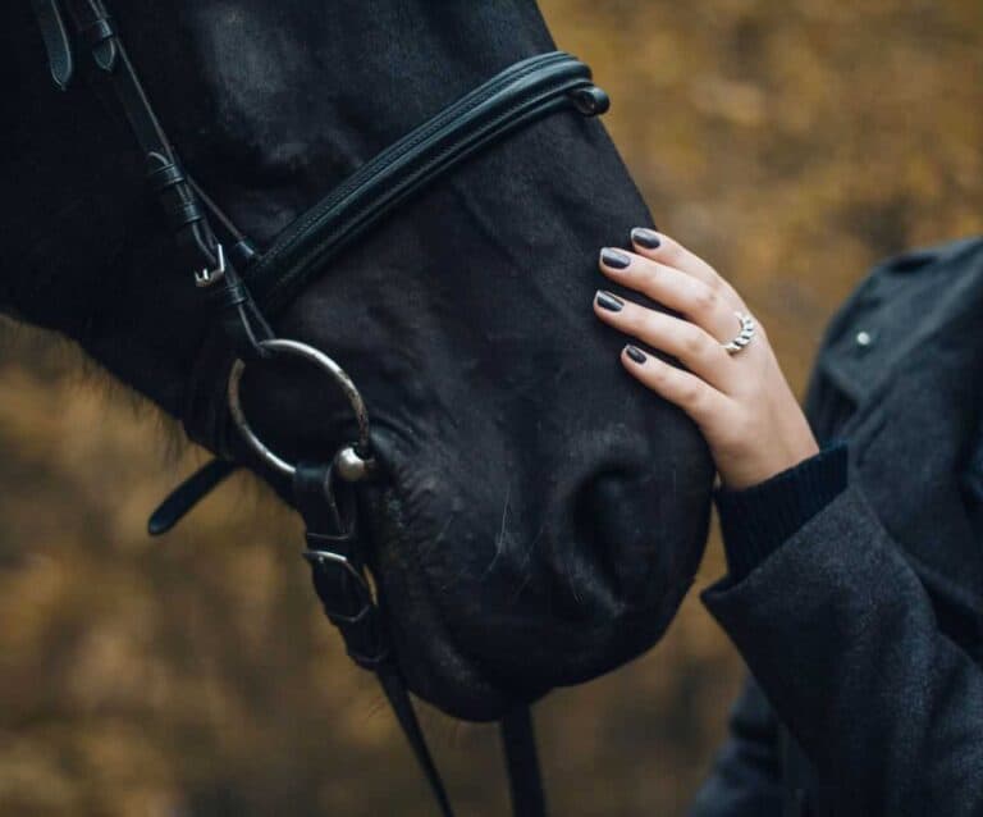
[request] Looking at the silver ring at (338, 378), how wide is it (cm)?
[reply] I'd estimate 8.1 centimeters.
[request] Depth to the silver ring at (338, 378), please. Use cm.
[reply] Somewhere near 95.6 centimeters.
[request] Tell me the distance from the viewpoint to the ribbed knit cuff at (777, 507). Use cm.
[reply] Estimated at 103.4 centimeters.
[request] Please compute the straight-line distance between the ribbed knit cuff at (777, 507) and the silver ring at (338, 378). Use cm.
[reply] approx 24.2 centimeters
